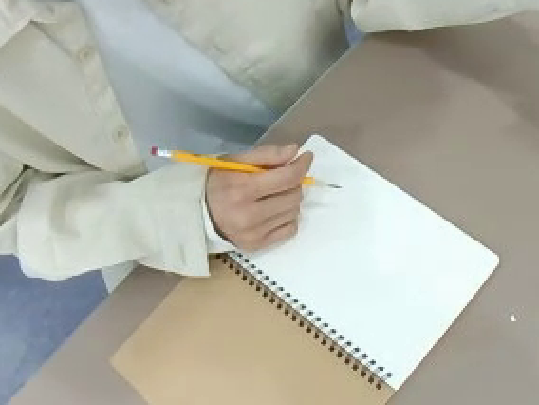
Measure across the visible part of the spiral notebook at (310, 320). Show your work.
Physical size ≈ 18.0 cm
Edge pixels: (237, 253), (391, 394)
Apparent size = √((391 - 237)² + (394 - 253)²) = 209 px
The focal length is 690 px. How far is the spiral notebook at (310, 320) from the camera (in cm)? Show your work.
Distance = focal length × physical size / apparent size = 690 × 18.0 / 209 = 59.4 cm
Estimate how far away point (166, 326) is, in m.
0.582
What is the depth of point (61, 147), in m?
0.561
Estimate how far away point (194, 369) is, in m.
0.563
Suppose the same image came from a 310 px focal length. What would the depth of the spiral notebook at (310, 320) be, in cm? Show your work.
Distance = focal length × physical size / apparent size = 310 × 18.0 / 209 = 26.7 cm
